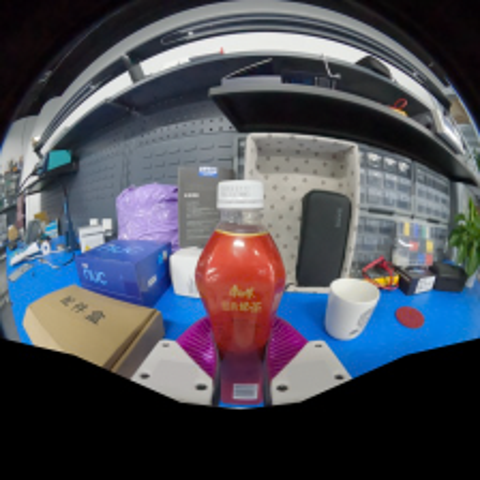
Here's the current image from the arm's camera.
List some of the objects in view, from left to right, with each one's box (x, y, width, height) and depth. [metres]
1. blue NUC box: [75, 240, 96, 66], 0.287 m
2. purple plastic bag: [116, 182, 62, 71], 0.450 m
3. gray box: [178, 165, 56, 84], 0.437 m
4. beige pegboard box: [244, 133, 116, 161], 0.425 m
5. black hard case: [296, 191, 55, 96], 0.368 m
6. white mug: [326, 279, 53, 62], 0.212 m
7. gray box: [358, 144, 56, 70], 0.390 m

